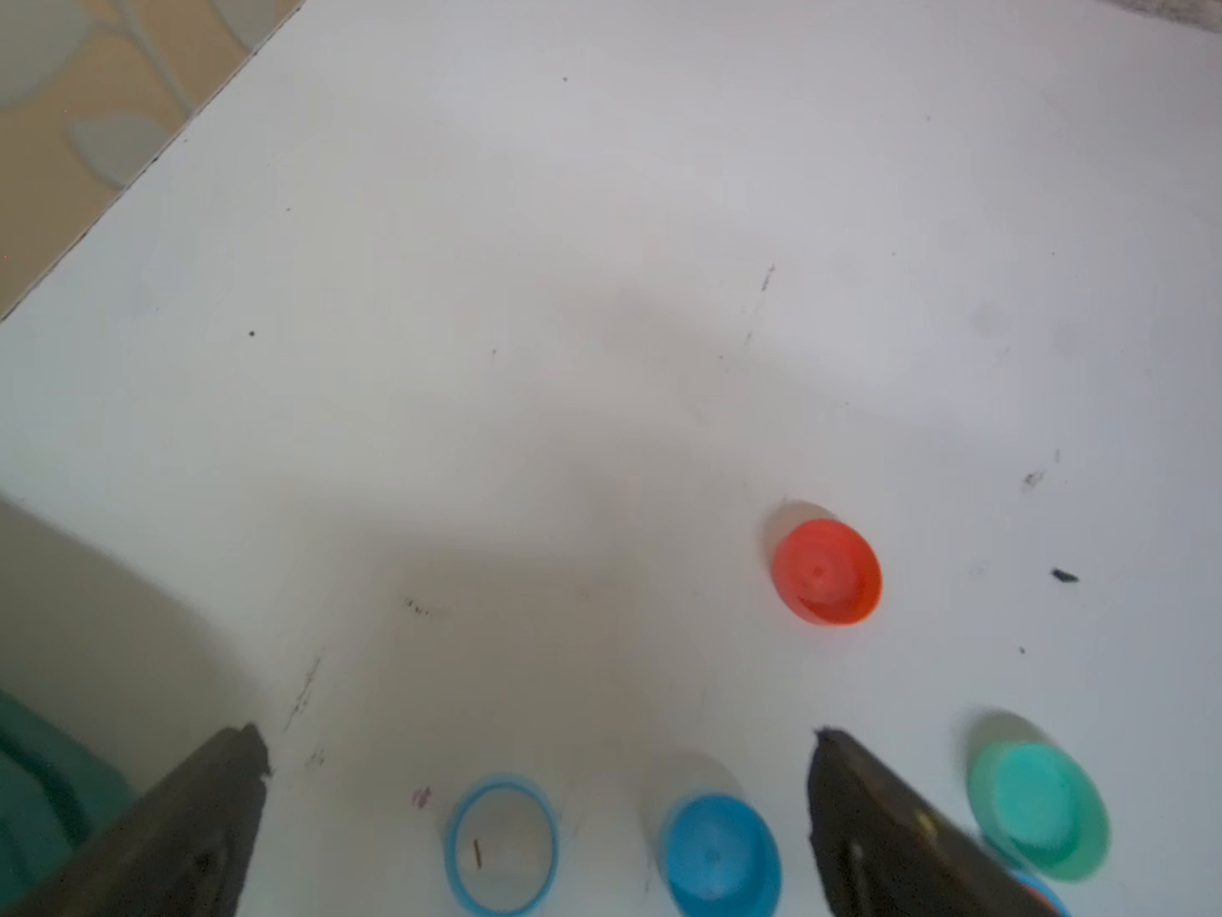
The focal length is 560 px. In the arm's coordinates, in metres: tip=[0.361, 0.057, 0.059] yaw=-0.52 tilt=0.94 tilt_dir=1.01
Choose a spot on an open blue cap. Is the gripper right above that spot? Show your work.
Open blue cap: at (500, 851)
Spot straight below the gripper: (521, 750)
Gap right in the image ≈ -0.004 m
Gap up in the image ≈ -0.019 m
Image right, in the arm's axes = (cos(yaw), sin(yaw)) = (cos(-0.52), sin(-0.52)) = (0.868, -0.497)
Image up, in the arm's axes = (-sin(yaw), cos(yaw)) = (0.497, 0.868)
Move = gap right × image right + gap up × image up = -0.004 × (0.868, -0.497) + (-0.019) × (0.497, 0.868) = (-0.013, -0.015) m
New position = tip + move = (0.361, 0.057) + (-0.013, -0.015) = (0.348, 0.042) m
Length of the move = √((-0.013)² + (-0.015)²) = 0.01985 m
Lined up (within 0.02 m)? 0.01985 < 0.02, so yes
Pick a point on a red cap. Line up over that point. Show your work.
Red cap: at (827, 574)
Spot straight below the gripper: (521, 750)
Gap right in the image ≈ 0.084 m
Gap up in the image ≈ 0.040 m
Image right, in the arm's axes = (cos(yaw), sin(yaw)) = (cos(-0.52), sin(-0.52)) = (0.868, -0.497)
Image up, in the arm's axes = (-sin(yaw), cos(yaw)) = (0.497, 0.868)
Move = gap right × image right + gap up × image up = 0.084 × (0.868, -0.497) + 0.040 × (0.497, 0.868) = (0.093, -0.007) m
New position = tip + move = (0.361, 0.057) + (0.093, -0.007) = (0.454, 0.050) m
Length of the move = √(0.093² + (-0.007)²) = 0.093 m
Lined up already (within 0.02 m)? 0.093 ≥ 0.02, so no
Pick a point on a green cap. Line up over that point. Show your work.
Green cap: at (1038, 811)
Spot straight below the gripper: (521, 750)
Gap right in the image ≈ 0.126 m
Gap up in the image ≈ -0.012 m
Image right, in the arm's axes = (cos(yaw), sin(yaw)) = (cos(-0.52), sin(-0.52)) = (0.868, -0.497)
Image up, in the arm's axes = (-sin(yaw), cos(yaw)) = (0.497, 0.868)
Move = gap right × image right + gap up × image up = 0.126 × (0.868, -0.497) + (-0.012) × (0.497, 0.868) = (0.103, -0.073) m
New position = tip + move = (0.361, 0.057) + (0.103, -0.073) = (0.464, -0.016) m
Length of the move = √(0.103² + (-0.073)²) = 0.126 m
Lined up already (within 0.02 m)? 0.126 ≥ 0.02, so no
